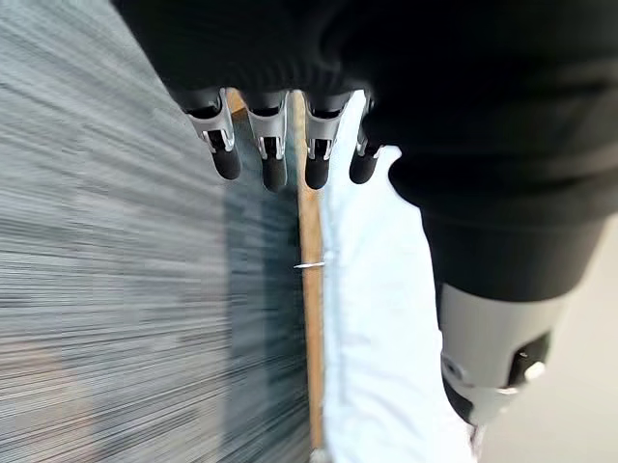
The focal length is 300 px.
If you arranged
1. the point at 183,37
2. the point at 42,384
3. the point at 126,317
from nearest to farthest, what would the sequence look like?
the point at 183,37, the point at 42,384, the point at 126,317

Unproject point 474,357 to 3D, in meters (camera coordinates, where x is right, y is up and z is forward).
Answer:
(0.050, -0.034, 0.095)

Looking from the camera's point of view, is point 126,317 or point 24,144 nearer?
point 24,144

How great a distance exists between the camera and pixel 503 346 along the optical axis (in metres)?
0.088

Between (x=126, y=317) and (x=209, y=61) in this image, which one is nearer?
(x=209, y=61)

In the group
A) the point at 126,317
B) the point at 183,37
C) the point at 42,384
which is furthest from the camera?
the point at 126,317

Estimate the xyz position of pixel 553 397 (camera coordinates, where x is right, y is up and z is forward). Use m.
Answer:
(0.742, -0.466, 0.942)

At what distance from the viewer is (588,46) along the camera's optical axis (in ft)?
0.143

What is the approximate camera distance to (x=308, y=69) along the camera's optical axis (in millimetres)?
67

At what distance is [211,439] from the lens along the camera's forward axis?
748 mm

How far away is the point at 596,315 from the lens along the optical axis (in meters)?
0.914

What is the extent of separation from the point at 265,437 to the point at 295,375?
220mm

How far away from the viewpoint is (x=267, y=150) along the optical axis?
6.58 inches

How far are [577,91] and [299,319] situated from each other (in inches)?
44.55

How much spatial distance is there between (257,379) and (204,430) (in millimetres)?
204

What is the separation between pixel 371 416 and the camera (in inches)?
23.63

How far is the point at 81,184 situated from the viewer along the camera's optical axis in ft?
1.817

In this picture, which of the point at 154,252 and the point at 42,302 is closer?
the point at 42,302

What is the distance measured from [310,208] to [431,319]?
39.1 centimetres

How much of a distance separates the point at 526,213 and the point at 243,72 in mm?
70

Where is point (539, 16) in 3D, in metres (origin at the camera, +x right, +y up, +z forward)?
(0.032, 0.033, 0.042)

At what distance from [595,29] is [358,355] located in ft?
2.135

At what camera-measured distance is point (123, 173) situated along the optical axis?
0.619m
